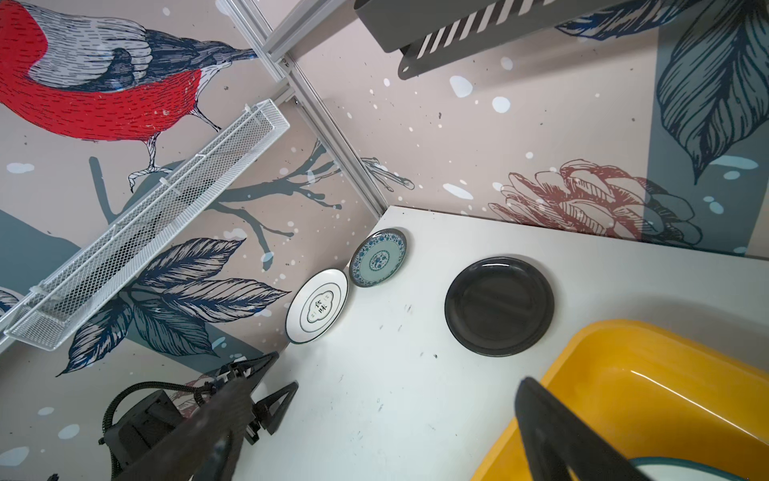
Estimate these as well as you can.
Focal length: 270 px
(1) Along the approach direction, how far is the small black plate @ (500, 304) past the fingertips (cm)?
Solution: The small black plate @ (500, 304): 25.6 centimetres.
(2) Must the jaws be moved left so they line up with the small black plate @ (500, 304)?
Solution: No.
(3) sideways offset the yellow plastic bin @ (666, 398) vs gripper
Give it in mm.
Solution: Should be 272 millimetres right.
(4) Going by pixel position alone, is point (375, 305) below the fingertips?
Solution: No.
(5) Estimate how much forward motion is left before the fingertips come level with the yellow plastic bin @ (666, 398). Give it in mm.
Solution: 107 millimetres forward.
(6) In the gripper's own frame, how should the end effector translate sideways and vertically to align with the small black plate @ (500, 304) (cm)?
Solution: Move the gripper 17.4 centimetres right and 17.5 centimetres down.
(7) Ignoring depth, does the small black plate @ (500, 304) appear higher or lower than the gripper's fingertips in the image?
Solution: In the image, the small black plate @ (500, 304) appears higher than the gripper's fingertips.
